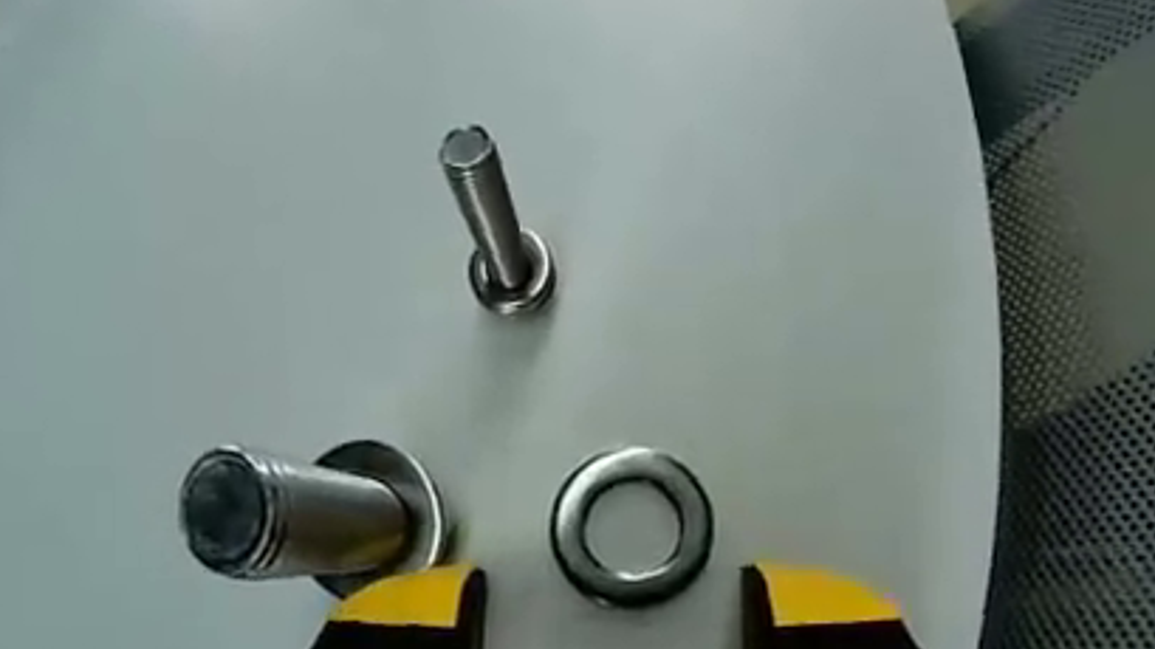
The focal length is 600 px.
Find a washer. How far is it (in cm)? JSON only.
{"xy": [608, 469], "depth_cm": 13.3}
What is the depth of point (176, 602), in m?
0.120
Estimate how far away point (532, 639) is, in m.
0.120
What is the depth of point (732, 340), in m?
0.146
